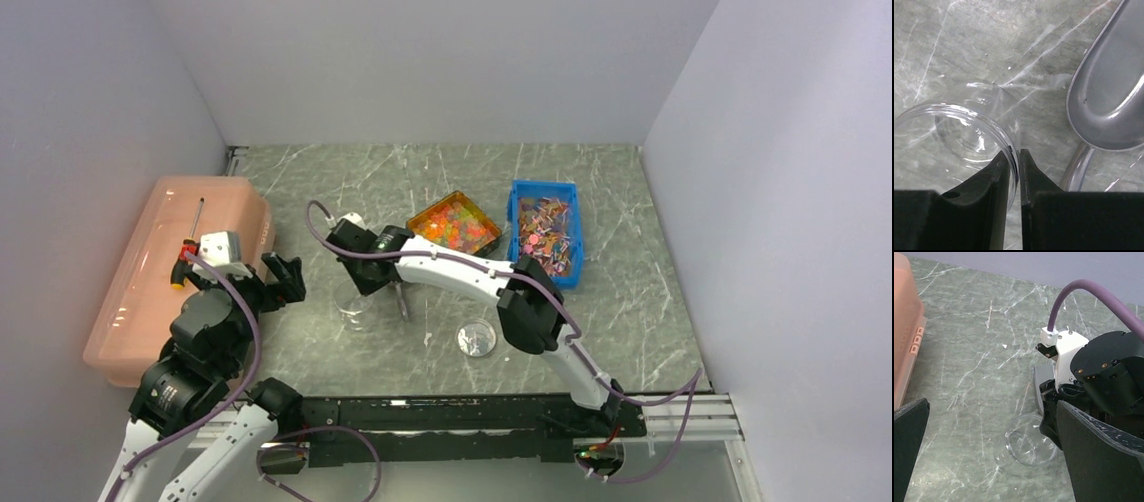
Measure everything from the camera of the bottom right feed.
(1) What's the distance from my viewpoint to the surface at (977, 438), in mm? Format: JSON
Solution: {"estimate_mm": 423}
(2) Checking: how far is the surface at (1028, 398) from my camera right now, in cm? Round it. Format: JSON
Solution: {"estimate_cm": 50}
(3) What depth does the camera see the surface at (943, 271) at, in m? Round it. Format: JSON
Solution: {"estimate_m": 0.62}
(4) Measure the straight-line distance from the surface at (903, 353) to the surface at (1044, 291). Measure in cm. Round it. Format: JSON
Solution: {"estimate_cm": 50}
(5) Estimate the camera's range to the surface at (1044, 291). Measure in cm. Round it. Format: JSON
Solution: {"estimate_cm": 70}
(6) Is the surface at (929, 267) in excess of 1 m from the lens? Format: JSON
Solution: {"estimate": false}
